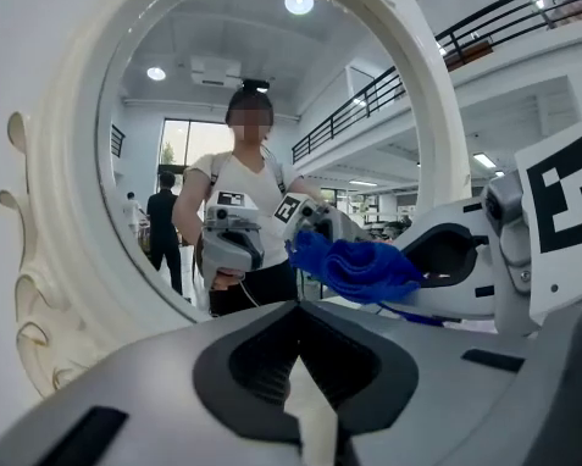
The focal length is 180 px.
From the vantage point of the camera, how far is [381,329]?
2.80 inches

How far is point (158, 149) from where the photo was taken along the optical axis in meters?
4.804

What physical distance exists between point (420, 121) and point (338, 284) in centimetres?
33.3

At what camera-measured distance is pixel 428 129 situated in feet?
0.808

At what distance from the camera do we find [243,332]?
2.91 inches

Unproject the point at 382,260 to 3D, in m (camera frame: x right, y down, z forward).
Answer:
(0.065, 0.021, 0.124)

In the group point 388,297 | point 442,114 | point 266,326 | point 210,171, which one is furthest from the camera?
point 210,171

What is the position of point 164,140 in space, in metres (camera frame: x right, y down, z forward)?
(-4.244, -2.938, 4.946)

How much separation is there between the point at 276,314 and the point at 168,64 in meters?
6.482

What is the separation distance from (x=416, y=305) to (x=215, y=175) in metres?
0.652

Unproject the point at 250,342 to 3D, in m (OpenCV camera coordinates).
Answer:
(-0.016, 0.044, 0.069)

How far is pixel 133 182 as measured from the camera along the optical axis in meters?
4.574

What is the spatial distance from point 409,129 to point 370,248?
3073mm

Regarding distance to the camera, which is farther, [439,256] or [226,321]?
[439,256]

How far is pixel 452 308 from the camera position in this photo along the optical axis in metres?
0.095

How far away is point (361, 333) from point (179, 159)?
6.888 meters

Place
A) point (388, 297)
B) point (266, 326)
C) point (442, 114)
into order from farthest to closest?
point (442, 114) > point (388, 297) > point (266, 326)

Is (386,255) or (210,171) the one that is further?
(210,171)

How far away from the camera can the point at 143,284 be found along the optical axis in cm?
12.3

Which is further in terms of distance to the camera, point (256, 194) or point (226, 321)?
point (256, 194)

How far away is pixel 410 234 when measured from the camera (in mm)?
149

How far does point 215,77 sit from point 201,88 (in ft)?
2.155

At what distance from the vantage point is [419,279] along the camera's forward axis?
0.438ft
